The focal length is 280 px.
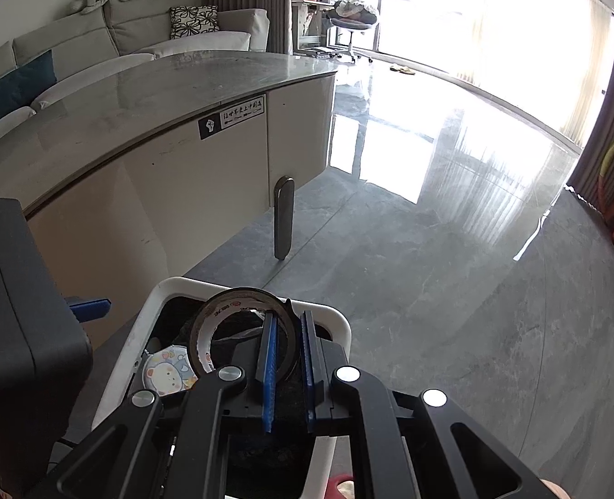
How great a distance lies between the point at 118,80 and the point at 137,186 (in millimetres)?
508

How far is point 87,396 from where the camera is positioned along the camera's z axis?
379mm

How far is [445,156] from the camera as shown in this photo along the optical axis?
1.152 metres

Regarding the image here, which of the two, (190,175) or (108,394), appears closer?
(108,394)

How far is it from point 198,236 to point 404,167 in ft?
2.923

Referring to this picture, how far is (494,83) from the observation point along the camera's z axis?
2.321 meters

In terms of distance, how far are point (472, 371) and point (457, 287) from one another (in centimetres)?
22.5

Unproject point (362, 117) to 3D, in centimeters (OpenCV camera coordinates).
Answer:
(30.6, -71.4, 137.5)

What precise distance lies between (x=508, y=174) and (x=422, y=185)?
695 millimetres

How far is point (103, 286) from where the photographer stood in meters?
0.284

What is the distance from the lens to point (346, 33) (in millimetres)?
2904

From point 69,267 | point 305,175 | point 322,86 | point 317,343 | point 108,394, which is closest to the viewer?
point 317,343

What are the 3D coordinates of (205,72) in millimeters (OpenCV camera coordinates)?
(-188, -339, 428)

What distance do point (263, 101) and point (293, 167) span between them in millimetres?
174

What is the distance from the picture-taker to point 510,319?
57.6 centimetres

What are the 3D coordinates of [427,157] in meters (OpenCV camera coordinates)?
(0.544, -0.411, 1.122)

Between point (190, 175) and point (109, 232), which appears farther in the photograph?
point (190, 175)

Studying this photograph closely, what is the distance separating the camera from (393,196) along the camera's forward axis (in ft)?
2.886

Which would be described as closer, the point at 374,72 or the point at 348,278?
the point at 348,278

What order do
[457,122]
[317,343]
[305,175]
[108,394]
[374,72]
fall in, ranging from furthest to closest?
[374,72]
[457,122]
[305,175]
[108,394]
[317,343]

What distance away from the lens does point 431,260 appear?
69.4 cm

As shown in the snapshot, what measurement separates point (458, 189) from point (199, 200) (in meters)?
0.965

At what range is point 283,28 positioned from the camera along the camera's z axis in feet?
5.397
